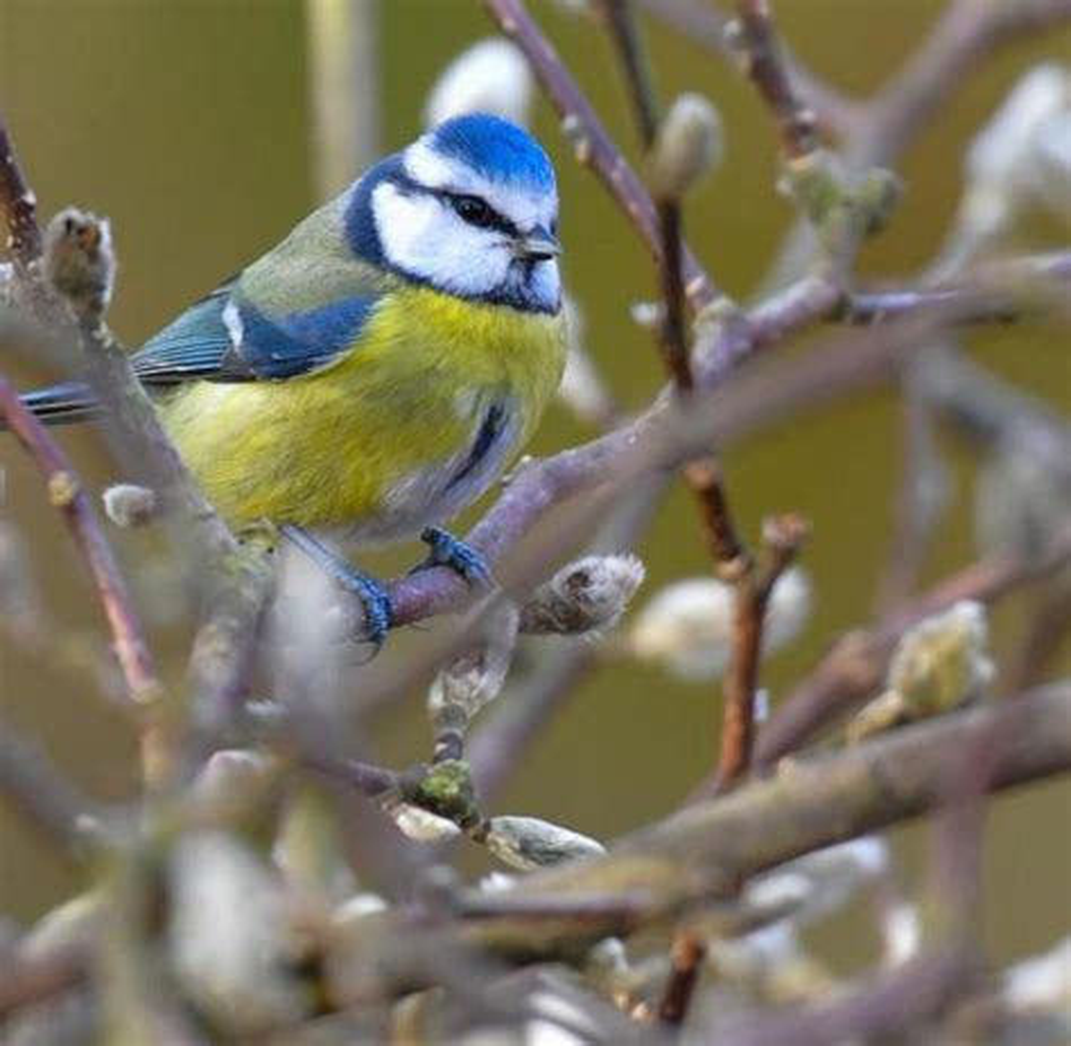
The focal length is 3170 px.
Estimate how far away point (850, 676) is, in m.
0.367
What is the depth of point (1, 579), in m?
0.324
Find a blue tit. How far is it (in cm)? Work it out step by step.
Location: (373, 355)
Opposite edges: (215, 504), (554, 179)
Apparent size = √((554 - 215)² + (504 - 179)²) = 470 px
Real size ≈ 7.0 cm
Depth = focal length · real size / apparent size = 3170 · 7.0 / 470 = 47.2 cm
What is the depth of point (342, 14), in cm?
44.5
